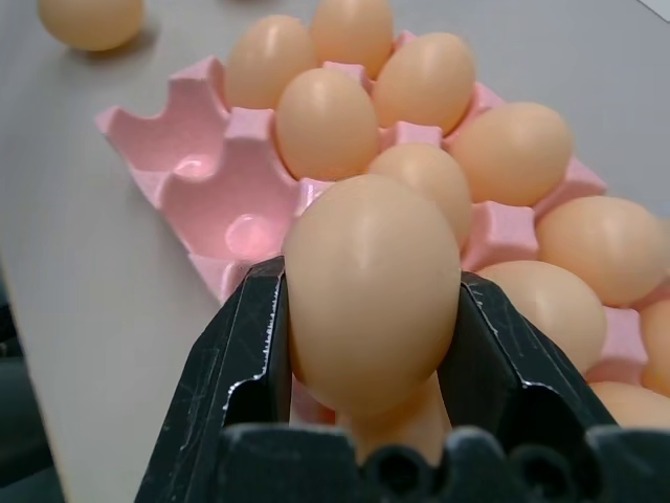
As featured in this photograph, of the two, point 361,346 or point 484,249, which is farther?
point 484,249

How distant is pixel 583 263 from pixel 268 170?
0.349 ft

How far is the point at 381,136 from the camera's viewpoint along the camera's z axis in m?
0.158

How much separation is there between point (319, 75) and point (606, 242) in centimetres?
10.7

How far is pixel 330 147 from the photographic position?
14.2 cm

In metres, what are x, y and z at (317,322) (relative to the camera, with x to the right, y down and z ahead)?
(-0.002, 0.013, 0.073)

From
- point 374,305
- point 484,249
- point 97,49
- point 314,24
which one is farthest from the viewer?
point 97,49

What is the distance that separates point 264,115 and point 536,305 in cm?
10.7

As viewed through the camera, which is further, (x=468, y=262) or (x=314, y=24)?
(x=314, y=24)

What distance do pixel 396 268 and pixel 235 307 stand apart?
2.9 centimetres

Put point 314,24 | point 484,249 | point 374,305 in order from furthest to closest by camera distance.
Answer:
point 314,24 → point 484,249 → point 374,305

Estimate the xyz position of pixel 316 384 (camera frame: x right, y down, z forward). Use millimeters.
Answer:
(-2, 25, 77)

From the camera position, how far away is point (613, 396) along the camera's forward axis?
0.348 feet

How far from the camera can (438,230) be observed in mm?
81

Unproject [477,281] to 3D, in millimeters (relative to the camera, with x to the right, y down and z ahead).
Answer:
(30, 6, 83)

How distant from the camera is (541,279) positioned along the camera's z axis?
112 mm

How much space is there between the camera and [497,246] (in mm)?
123

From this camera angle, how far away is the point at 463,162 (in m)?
0.144

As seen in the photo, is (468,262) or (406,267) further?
(468,262)

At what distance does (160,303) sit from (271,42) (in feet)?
0.352

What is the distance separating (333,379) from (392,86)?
122 millimetres

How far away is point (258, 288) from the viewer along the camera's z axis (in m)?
0.077

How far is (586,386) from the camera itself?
0.062 m
